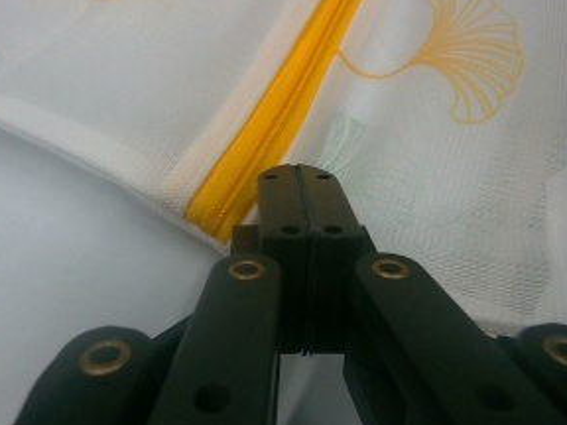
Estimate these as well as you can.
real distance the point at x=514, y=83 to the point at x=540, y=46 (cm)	2.0
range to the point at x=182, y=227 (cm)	10.4
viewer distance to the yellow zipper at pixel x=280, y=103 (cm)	12.0
